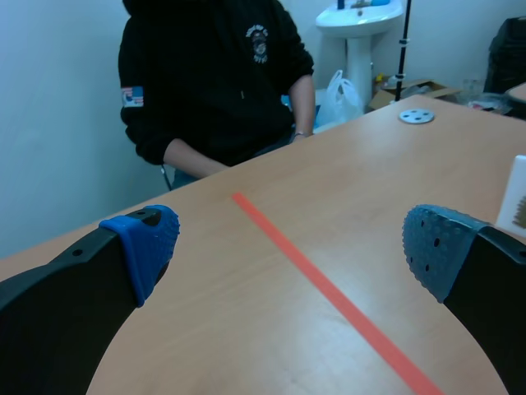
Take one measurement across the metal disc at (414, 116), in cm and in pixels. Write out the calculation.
Actual span: about 7.5 cm
Edges: (399, 116), (434, 116)
Apparent span = 434 - 399 = 35 px
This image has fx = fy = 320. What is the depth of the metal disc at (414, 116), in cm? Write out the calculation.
Depth = focal length * actual span / apparent span = 320 * 7.5 / 35 = 68.6 cm
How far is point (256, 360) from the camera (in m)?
0.330
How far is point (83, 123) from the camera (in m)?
0.855
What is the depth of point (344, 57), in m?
2.341
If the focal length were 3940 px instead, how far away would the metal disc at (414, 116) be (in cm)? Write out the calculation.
Depth = focal length * actual span / apparent span = 3940 * 7.5 / 35 = 844.3 cm
